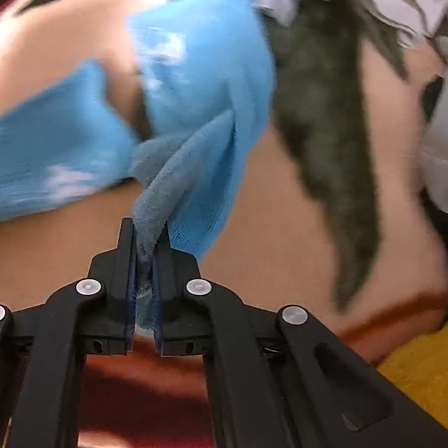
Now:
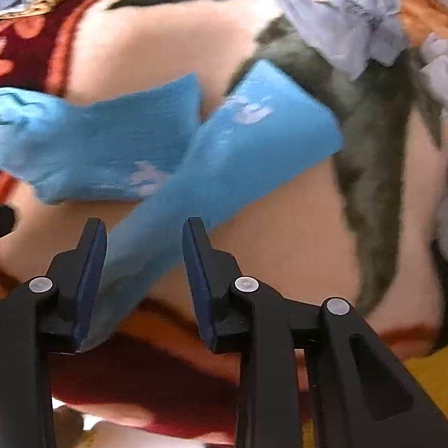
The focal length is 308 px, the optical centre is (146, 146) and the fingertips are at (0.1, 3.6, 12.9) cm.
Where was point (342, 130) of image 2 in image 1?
[278, 80]
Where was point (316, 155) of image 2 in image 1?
[251, 115]
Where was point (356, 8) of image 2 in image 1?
out of view
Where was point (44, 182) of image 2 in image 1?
out of view
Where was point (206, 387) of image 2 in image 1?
[179, 407]
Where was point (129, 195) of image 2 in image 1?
[46, 205]
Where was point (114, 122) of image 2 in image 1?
[22, 131]
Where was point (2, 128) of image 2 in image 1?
out of view
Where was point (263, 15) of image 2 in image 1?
out of view
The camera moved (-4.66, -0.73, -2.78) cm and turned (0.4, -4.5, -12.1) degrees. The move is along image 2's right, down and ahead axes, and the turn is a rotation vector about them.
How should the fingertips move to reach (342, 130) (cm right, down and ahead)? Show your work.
In image 1: (278, 80)
Lens distortion: too large to triangulate
Depth ≈ 21.9 cm
Right of the camera ≈ 16.3 cm
Down from the camera ≈ -1.3 cm
Offset = (right, down, depth) - fingertips = (16.3, -1.3, 21.9) - (0.1, 3.6, 12.9) = (16.2, -4.9, 9.0) cm
If I closed now, would that point be between the fingertips? no
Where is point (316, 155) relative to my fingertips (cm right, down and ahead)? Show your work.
In image 1: (251, 115)
Lens distortion: too large to triangulate
Depth ≈ 20.0 cm
Right of the camera ≈ 12.4 cm
Down from the camera ≈ 0.6 cm
Offset = (right, down, depth) - fingertips = (12.4, 0.6, 20.0) - (0.1, 3.6, 12.9) = (12.3, -3.0, 7.1) cm
If I closed now, would that point be between the fingertips? no
